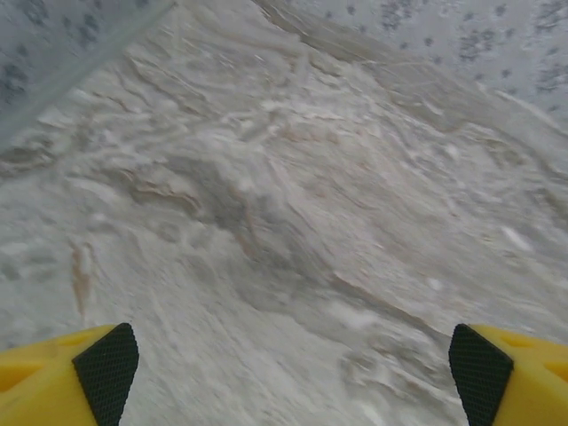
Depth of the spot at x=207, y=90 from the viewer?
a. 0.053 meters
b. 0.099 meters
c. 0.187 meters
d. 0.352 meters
d.
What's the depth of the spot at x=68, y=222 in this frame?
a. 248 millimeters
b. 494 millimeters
a.
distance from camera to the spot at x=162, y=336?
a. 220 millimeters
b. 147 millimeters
a.
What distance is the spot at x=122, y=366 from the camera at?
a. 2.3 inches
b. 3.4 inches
b.
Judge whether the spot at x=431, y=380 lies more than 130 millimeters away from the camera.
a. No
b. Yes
b.
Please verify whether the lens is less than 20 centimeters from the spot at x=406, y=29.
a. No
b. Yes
a.
